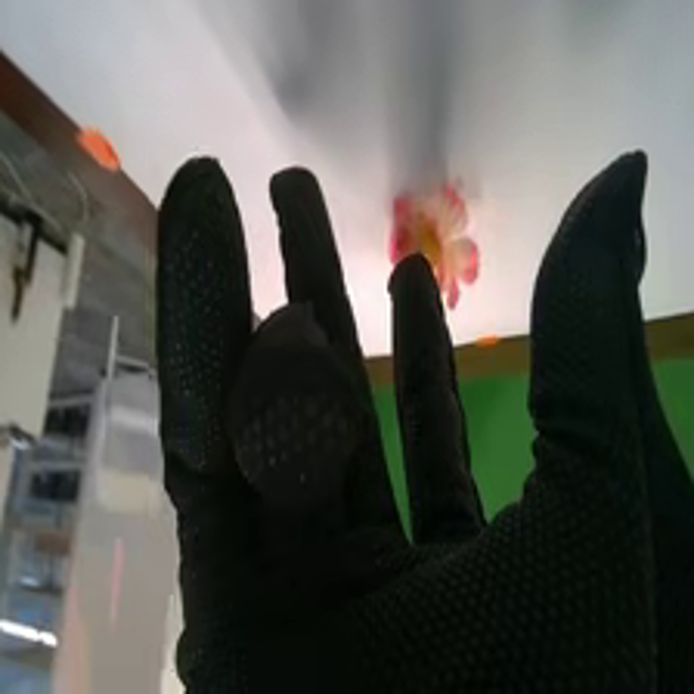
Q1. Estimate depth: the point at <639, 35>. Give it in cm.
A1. About 11.3 centimeters.

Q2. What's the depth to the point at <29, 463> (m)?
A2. About 3.341 meters.

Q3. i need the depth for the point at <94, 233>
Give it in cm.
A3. About 170.8 centimeters.

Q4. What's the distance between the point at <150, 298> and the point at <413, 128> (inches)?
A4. About 91.6 inches.

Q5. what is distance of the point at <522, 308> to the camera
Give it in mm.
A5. About 236 millimeters.

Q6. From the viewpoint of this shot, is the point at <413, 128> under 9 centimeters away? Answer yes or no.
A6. No.

